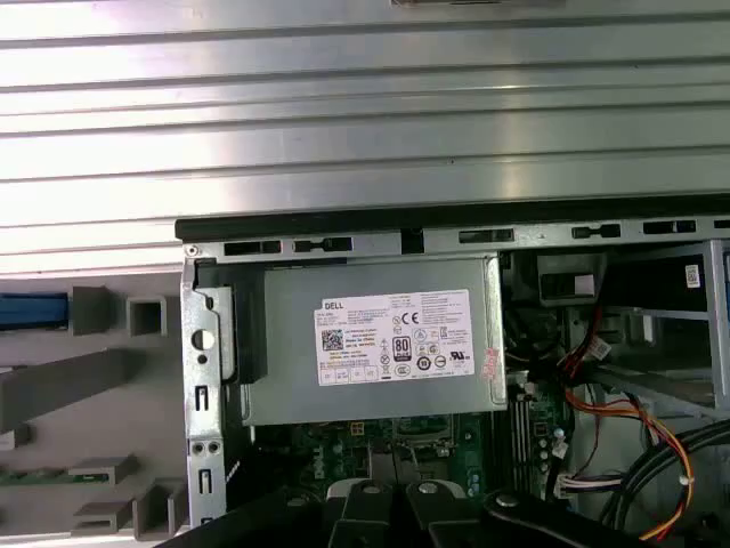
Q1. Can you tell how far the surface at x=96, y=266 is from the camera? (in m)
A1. It's 0.376 metres away.

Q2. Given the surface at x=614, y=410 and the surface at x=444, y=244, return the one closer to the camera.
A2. Should be the surface at x=444, y=244.

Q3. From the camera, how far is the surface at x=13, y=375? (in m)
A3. Around 0.243 metres.

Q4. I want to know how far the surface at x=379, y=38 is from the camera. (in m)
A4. Approximately 0.385 metres.

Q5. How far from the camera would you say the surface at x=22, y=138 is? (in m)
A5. Looks like 0.378 metres.

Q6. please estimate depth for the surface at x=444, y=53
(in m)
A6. The camera is 0.386 metres from the surface at x=444, y=53.

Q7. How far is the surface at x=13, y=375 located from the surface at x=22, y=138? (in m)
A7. ~0.239 metres

